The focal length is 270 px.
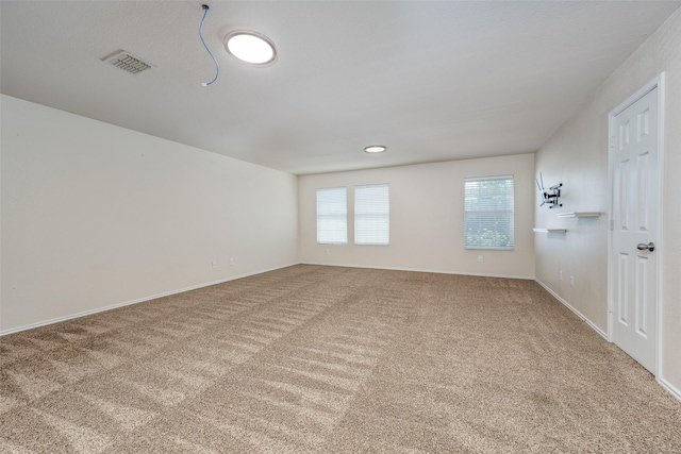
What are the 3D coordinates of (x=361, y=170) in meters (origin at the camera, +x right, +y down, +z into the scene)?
(0.51, -1.40, 6.58)

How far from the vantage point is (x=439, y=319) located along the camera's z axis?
120 inches

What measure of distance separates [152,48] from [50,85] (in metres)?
1.47

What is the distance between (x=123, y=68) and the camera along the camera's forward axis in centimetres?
226

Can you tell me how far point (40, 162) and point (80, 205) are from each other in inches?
22.5

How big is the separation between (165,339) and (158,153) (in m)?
2.90

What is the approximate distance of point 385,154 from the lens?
202 inches

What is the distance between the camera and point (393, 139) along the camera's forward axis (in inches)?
166

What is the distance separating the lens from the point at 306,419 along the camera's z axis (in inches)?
58.9

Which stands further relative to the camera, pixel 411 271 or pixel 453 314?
pixel 411 271

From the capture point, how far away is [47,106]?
118 inches

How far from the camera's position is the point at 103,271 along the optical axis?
3.47 metres

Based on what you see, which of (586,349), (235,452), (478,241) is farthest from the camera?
(478,241)

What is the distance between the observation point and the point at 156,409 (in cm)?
159

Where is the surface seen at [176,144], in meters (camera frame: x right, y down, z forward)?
(-2.68, -1.35, 4.32)

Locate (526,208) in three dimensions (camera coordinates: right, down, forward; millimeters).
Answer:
(3590, -350, 5125)

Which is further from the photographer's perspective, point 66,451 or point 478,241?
point 478,241

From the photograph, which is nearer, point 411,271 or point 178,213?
point 178,213

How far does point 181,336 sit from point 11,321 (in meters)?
1.86

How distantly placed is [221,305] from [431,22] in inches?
149

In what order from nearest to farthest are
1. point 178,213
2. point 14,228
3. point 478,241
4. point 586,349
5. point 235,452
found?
point 235,452
point 586,349
point 14,228
point 178,213
point 478,241

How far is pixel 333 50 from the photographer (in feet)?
6.60

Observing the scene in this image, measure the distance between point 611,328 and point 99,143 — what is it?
6.00 meters
